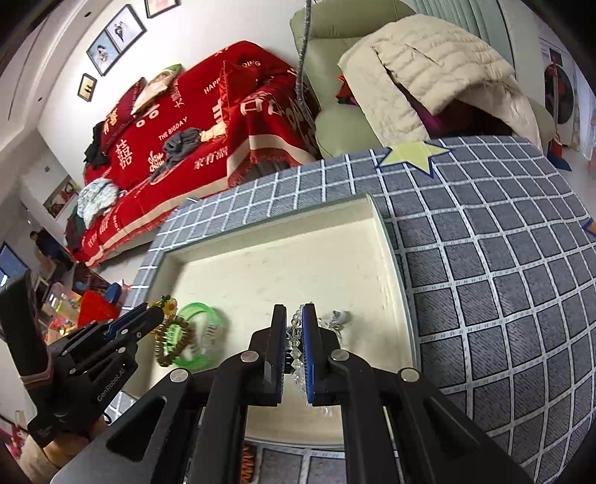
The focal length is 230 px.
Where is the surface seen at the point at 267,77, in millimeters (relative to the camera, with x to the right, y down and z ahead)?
(-137, -996, 1006)

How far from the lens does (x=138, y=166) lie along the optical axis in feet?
4.95

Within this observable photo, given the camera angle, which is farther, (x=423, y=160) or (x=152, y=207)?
(x=152, y=207)

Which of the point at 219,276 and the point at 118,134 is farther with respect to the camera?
the point at 118,134

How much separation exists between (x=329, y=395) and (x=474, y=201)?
252mm

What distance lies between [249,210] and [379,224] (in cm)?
20.3

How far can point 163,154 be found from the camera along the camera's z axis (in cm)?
139.8

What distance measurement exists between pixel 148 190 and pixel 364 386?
57.11 inches

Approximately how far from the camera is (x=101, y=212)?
5.020 ft

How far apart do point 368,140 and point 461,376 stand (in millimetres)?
507

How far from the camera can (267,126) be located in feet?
2.40

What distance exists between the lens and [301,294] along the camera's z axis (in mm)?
210

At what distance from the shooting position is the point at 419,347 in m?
0.14

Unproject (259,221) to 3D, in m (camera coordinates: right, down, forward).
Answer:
(-0.037, -0.038, 0.256)

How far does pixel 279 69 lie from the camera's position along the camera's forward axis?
1.04m

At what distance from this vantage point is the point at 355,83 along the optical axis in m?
0.51

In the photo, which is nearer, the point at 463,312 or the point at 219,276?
the point at 463,312
